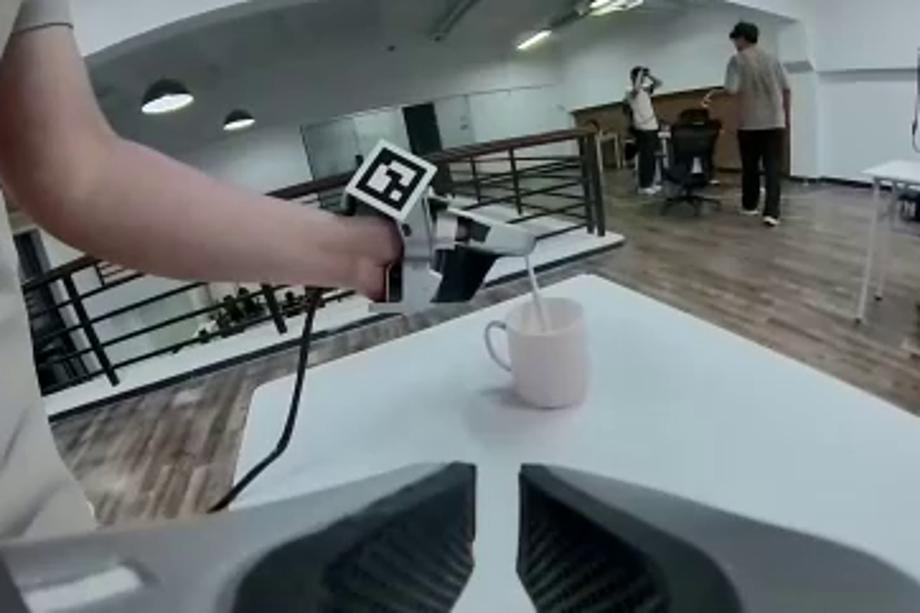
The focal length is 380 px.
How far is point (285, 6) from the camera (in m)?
1.94
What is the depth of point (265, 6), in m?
1.85
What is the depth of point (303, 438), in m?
0.40
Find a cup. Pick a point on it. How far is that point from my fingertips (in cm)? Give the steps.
Where the fingertips would meet: at (471, 456), depth ≈ 10.7 cm
Cup: at (545, 359), depth ≈ 36.2 cm
Ahead = object depth - fingertip depth = 36.2 - 10.7 = 25.5 cm
Right of the fingertips ≈ 5.5 cm
Down from the fingertips ≈ 2.8 cm
Straight-line distance = √(ahead² + right² + down²) = √(25.5² + 5.5² + 2.8²) = 26.2 cm
